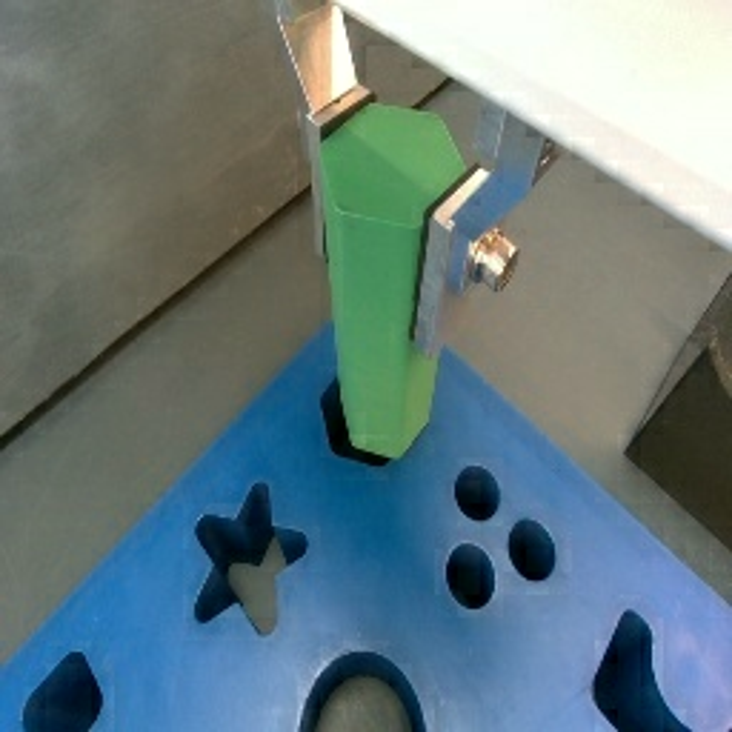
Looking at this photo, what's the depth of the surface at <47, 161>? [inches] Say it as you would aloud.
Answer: ten inches
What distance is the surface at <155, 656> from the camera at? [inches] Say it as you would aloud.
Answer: seven inches
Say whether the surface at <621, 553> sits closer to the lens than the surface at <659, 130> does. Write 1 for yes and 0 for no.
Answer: 0
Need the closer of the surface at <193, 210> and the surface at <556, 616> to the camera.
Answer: the surface at <556, 616>
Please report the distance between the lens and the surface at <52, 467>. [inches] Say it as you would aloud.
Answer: ten inches
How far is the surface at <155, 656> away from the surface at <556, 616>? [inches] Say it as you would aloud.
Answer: six inches
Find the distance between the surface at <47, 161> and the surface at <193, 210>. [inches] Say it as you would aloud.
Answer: three inches
